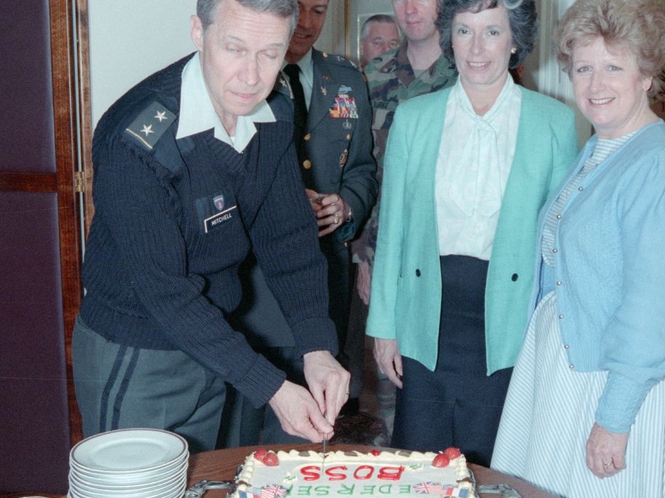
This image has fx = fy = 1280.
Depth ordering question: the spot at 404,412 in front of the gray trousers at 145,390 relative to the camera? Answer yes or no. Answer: no
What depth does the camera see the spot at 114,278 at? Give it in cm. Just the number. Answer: 245.1
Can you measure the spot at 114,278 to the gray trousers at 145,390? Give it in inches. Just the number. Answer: 9.0
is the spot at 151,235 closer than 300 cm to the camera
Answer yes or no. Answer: yes
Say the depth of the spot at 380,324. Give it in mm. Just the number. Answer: 2887
